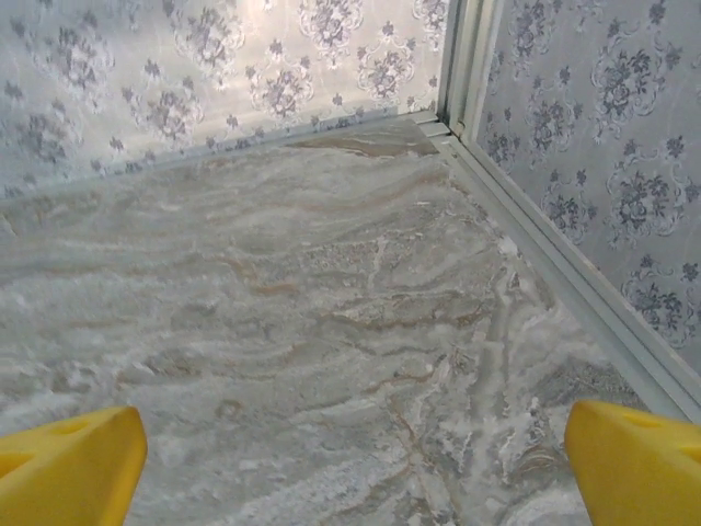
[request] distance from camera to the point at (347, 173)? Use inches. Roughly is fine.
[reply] 16 in
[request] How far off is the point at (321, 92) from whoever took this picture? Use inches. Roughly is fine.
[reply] 18 in
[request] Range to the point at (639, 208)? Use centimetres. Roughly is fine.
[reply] 32 cm
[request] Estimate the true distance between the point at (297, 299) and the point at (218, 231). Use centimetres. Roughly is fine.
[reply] 10 cm
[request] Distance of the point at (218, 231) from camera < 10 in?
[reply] nope
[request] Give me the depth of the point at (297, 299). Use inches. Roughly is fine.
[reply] 12 in
